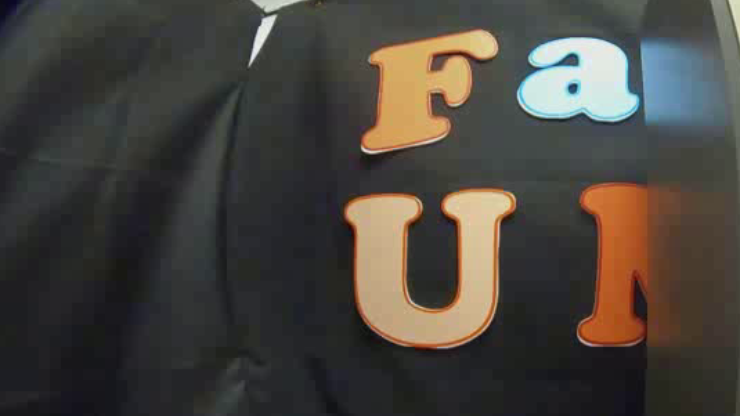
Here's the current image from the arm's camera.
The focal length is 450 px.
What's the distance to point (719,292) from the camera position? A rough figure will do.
About 10 in from the camera.
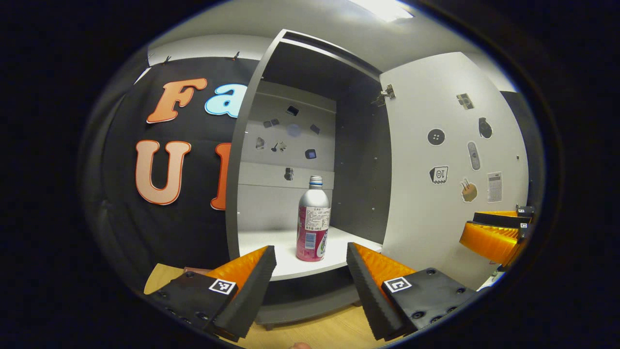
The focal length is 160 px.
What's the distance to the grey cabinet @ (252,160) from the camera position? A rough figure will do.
About 18 in from the camera.
